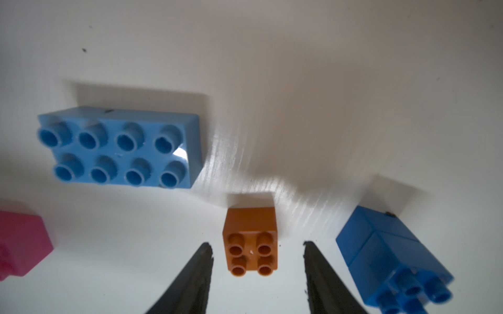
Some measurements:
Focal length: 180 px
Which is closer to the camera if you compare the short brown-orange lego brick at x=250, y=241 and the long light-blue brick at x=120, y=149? The long light-blue brick.
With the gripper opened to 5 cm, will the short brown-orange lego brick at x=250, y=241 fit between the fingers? Yes.
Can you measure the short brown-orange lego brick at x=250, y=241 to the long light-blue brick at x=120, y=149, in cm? 8.1 cm.
